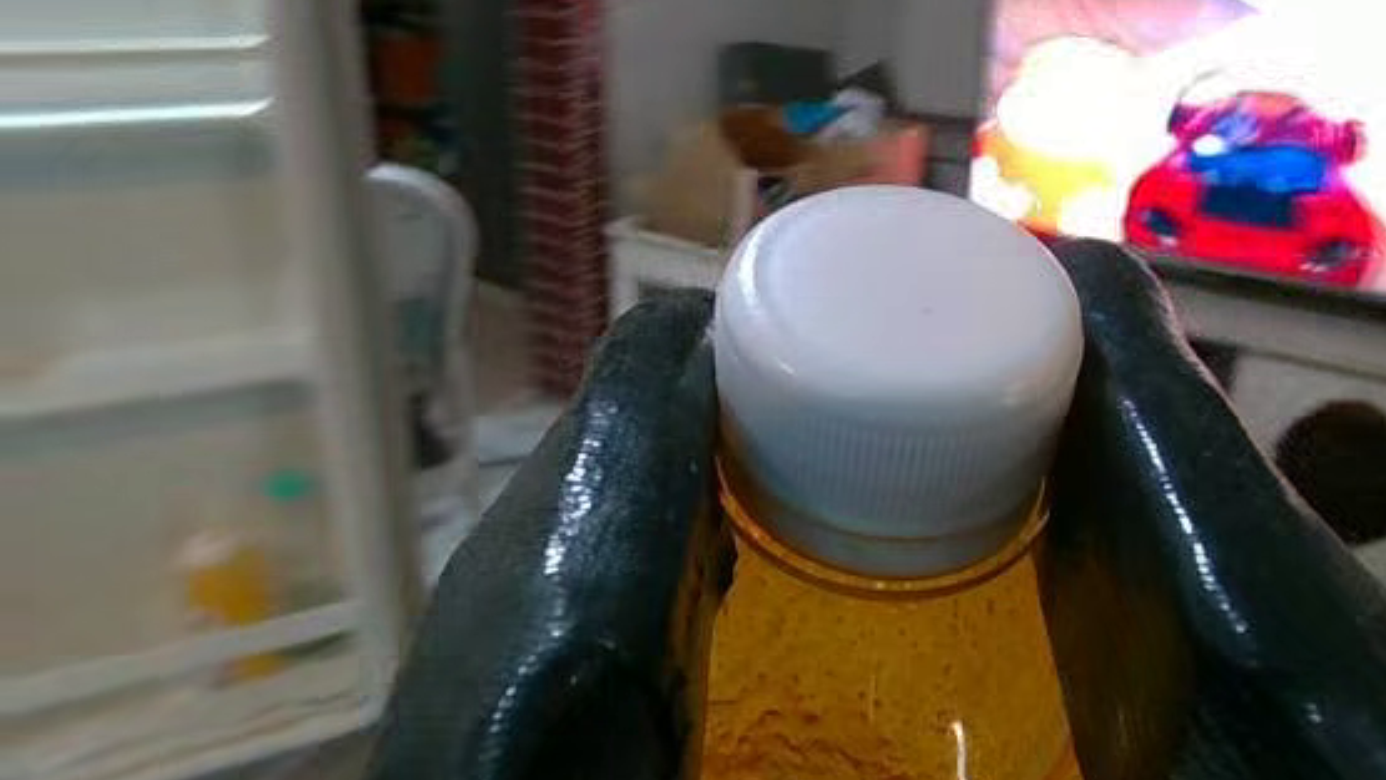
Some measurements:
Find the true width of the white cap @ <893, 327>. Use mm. 26 mm
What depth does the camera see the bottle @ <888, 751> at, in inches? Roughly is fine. 4 in
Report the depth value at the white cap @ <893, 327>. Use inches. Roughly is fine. 3 in
